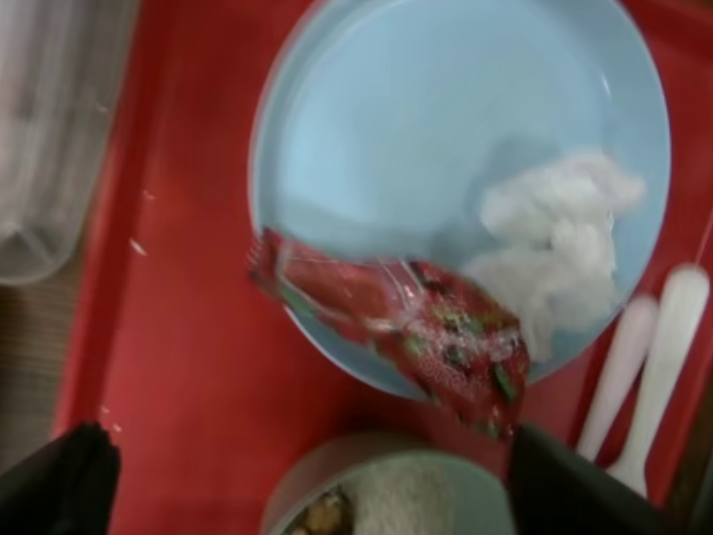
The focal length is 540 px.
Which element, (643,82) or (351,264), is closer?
(351,264)

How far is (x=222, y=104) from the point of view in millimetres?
207

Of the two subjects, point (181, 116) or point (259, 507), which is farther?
point (259, 507)

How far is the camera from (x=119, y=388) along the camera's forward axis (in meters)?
0.215

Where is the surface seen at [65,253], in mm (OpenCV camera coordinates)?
(-108, -5, 193)

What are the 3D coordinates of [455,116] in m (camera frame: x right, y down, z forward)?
(0.041, -0.064, 0.234)

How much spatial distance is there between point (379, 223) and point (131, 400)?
0.127 meters

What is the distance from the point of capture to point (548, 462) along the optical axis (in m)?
0.083

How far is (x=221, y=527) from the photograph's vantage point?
0.786ft

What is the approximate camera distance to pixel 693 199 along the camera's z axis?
0.926 ft

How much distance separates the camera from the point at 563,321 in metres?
0.245

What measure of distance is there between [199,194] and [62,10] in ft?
0.264

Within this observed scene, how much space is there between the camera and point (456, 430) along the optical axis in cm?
26.6

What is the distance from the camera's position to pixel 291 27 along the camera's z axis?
0.209 meters

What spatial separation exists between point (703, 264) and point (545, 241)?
0.330 ft

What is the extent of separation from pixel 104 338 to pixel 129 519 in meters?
0.082

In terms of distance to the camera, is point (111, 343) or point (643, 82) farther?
point (643, 82)

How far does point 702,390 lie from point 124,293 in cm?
28.4

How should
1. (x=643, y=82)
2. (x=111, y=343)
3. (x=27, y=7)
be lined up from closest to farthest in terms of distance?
(x=27, y=7)
(x=111, y=343)
(x=643, y=82)

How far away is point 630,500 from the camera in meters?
0.069

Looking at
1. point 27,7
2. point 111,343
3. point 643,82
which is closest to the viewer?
point 27,7

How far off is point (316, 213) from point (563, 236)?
0.108 meters

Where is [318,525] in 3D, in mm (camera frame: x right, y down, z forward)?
(-17, 111, 233)
